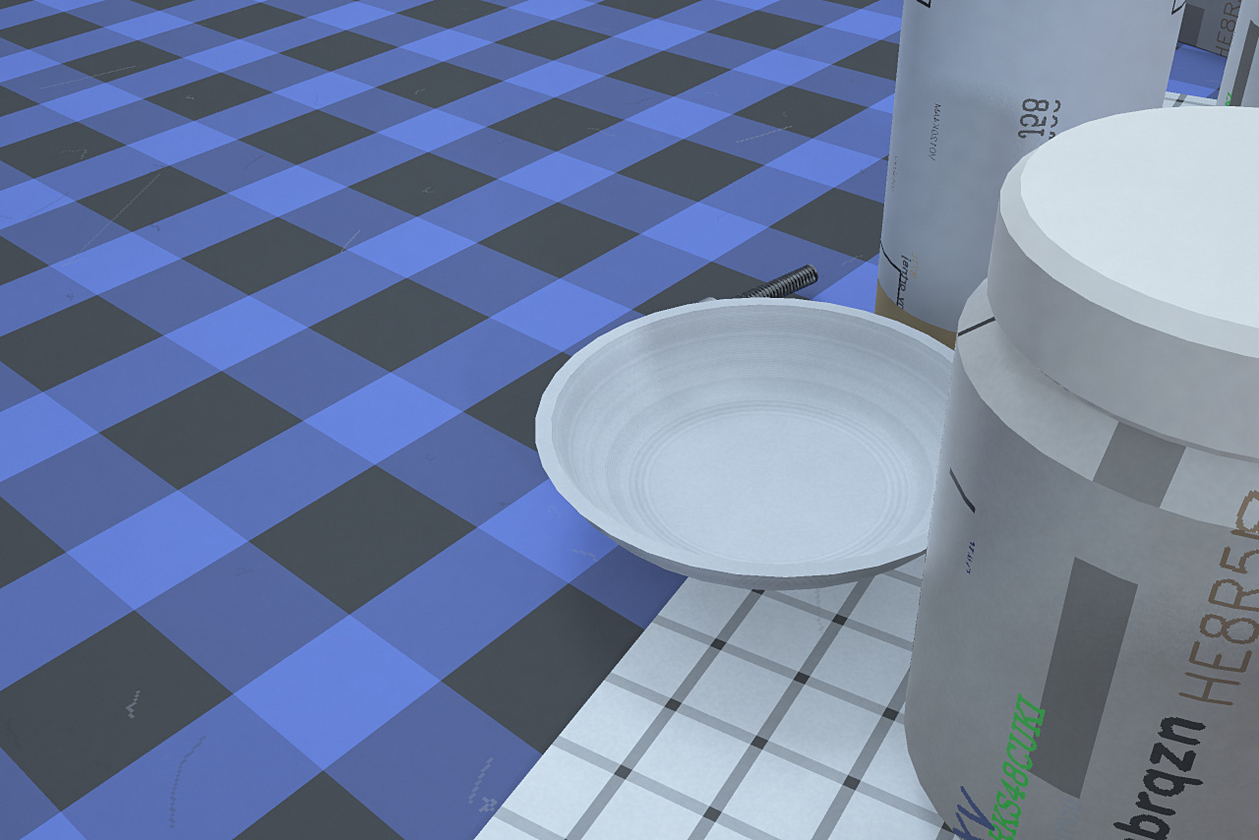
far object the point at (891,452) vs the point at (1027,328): point at (891,452)
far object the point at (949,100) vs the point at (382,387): point at (382,387)
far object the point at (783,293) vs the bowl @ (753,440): point at (783,293)
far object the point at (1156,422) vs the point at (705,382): point at (705,382)
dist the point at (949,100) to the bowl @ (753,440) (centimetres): 7.6
